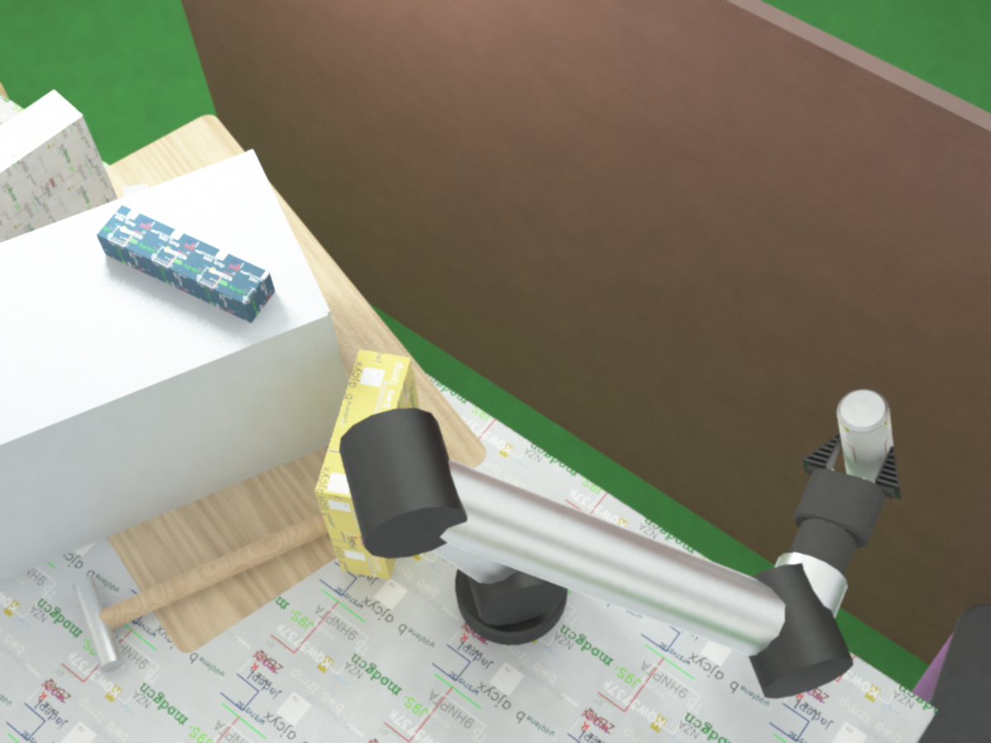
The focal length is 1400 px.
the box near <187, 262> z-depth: 1.48 meters
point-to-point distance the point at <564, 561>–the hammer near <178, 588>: 0.51 meters
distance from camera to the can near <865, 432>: 1.46 meters
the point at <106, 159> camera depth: 2.88 meters
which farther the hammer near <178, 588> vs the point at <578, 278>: the point at <578, 278>
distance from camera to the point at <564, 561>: 1.31 meters
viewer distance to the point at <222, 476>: 1.65 meters
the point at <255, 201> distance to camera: 1.56 meters
